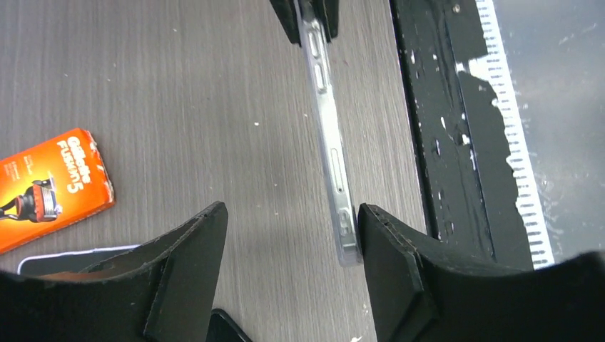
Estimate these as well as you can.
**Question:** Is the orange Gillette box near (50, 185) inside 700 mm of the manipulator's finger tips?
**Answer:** Yes

